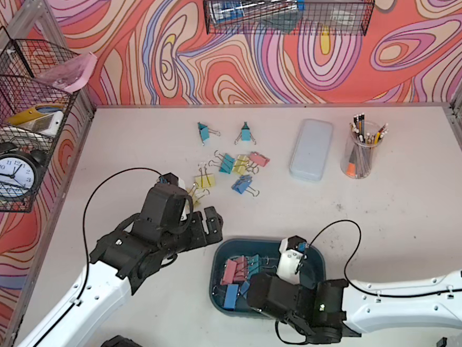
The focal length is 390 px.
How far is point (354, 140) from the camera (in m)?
0.962
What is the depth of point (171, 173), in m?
0.732
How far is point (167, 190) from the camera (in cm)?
61.1
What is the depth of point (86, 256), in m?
0.530
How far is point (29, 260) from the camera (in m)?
0.951
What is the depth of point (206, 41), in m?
1.096
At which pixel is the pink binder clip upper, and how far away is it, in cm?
(261, 161), 107.9 cm
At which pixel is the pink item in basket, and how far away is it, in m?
(70, 75), 0.786 m
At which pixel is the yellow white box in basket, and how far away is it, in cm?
(47, 120), 75.3 cm
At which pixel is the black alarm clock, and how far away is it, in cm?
(11, 175), 68.6 cm
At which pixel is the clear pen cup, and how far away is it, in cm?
(363, 139), 93.2 cm
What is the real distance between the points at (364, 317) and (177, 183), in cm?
40.0
